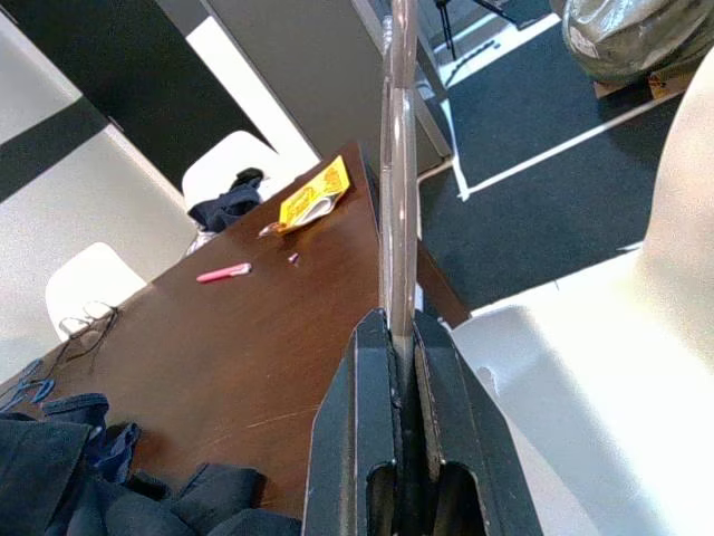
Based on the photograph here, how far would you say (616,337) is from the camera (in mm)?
560

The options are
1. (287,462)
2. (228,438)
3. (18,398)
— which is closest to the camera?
(287,462)

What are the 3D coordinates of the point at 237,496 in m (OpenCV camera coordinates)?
(-0.079, 0.153, 0.296)

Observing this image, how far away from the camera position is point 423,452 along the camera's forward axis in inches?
2.78

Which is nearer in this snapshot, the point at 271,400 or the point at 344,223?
the point at 271,400

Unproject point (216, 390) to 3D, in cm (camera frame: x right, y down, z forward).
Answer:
(-13.5, 12.2, 43.6)

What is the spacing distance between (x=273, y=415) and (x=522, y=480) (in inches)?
12.50

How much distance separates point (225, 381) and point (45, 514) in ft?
0.580

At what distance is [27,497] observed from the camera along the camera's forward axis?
0.280 meters

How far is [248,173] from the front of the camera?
120.6cm

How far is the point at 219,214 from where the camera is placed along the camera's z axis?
1049mm

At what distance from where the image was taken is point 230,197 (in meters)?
1.081

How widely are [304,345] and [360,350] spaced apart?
0.326m

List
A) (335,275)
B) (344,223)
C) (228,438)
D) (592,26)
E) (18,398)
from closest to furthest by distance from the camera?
1. (228,438)
2. (335,275)
3. (344,223)
4. (18,398)
5. (592,26)

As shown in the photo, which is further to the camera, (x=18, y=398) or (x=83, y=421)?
(x=18, y=398)

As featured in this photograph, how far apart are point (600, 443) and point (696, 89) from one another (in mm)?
364

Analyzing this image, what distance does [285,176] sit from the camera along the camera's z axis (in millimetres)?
1196

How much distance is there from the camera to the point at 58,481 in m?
0.289

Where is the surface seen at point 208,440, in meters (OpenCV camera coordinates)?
(-0.127, 0.150, 0.385)

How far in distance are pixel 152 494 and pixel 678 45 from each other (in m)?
1.582

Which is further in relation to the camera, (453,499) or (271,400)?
(271,400)

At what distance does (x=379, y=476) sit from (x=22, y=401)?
98.7 cm

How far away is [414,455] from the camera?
7.2 centimetres
